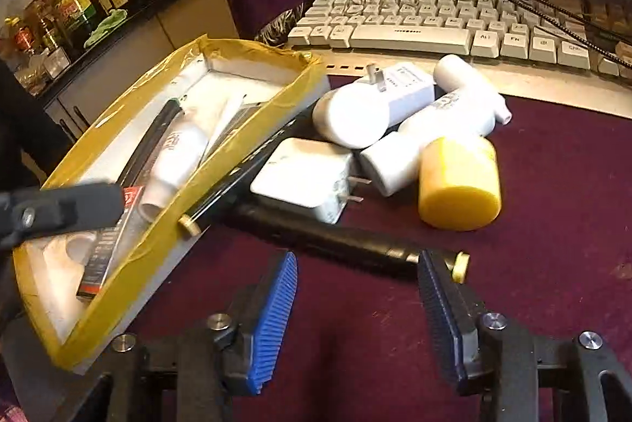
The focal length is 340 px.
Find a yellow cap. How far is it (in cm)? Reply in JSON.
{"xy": [459, 183], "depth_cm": 14.0}
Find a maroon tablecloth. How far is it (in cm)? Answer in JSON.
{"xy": [590, 249], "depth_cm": 13.5}
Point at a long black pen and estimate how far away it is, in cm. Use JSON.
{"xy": [329, 238], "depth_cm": 16.5}
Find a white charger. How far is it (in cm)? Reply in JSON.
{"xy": [304, 178], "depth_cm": 18.3}
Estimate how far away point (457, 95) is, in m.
0.18
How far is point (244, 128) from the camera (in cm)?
20.0
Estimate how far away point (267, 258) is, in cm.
17.9
